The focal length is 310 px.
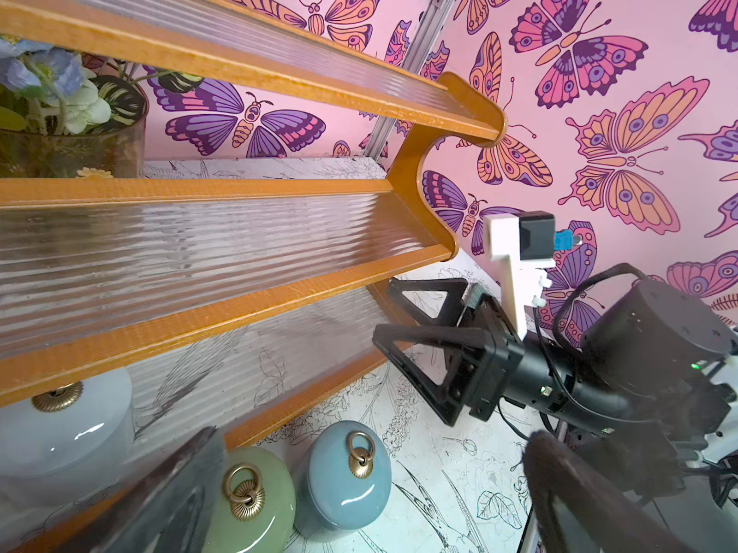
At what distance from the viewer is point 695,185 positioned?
504mm

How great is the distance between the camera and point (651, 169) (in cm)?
53.4

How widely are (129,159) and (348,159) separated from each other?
1.868 ft

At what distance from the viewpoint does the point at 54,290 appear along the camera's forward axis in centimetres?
18.1

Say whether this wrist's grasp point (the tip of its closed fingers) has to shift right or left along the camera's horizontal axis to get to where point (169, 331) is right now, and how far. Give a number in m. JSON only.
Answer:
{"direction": "left", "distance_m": 0.117}

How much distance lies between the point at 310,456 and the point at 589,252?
0.65 meters

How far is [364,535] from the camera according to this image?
30.2 cm

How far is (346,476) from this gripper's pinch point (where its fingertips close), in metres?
0.18

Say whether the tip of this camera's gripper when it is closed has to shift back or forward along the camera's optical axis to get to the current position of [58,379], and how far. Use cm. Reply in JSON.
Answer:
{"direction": "forward", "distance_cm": 5.3}

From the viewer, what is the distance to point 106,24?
10.4 cm

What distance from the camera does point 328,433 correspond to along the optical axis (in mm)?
270

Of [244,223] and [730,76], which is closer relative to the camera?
[244,223]

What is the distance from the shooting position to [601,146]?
0.57m

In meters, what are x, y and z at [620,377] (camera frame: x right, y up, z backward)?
(0.182, -0.068, -0.220)

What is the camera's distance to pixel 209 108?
0.55m

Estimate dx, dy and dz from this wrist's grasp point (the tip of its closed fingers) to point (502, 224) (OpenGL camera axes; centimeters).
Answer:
(9.6, 8.5, -12.8)

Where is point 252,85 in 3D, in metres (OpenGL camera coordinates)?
(-0.052, 0.081, -0.139)

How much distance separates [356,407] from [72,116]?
0.38 metres

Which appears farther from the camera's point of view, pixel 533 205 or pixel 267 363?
pixel 533 205

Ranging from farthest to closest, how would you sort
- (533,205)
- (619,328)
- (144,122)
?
(533,205) → (144,122) → (619,328)

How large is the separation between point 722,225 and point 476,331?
595 mm

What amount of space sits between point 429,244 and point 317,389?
21.0cm

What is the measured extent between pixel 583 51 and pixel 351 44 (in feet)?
1.47

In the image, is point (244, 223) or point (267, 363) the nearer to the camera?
point (244, 223)

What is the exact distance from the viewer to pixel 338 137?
797 mm

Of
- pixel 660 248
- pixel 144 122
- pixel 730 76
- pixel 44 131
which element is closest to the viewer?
pixel 44 131

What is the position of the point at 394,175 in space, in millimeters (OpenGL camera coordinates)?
(35, 131, -423)
